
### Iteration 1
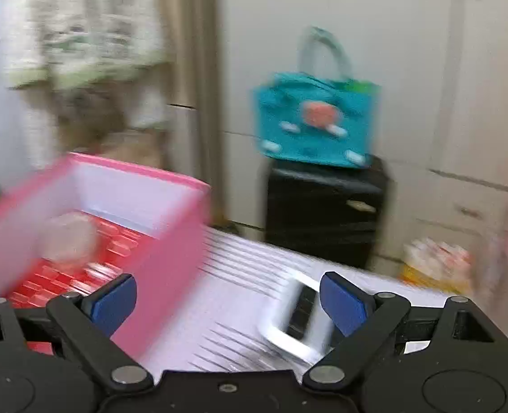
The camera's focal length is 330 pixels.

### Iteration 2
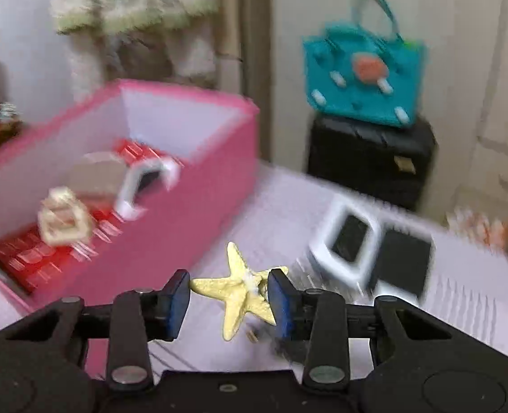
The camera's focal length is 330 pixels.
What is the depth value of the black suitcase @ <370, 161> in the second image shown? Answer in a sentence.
From where the picture was taken, the black suitcase @ <370, 161> in the second image shown is about 33.0 inches away.
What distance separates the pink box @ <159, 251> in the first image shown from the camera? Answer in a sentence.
The z-distance from the camera to the pink box @ <159, 251> in the first image shown is 11.2 inches.
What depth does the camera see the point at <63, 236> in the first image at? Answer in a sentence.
From the lens, the point at <63, 236> in the first image is about 14.8 inches away.
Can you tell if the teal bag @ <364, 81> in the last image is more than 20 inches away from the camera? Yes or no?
Yes
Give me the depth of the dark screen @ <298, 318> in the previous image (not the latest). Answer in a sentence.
The dark screen @ <298, 318> in the previous image (not the latest) lies at roughly 12.4 inches from the camera.
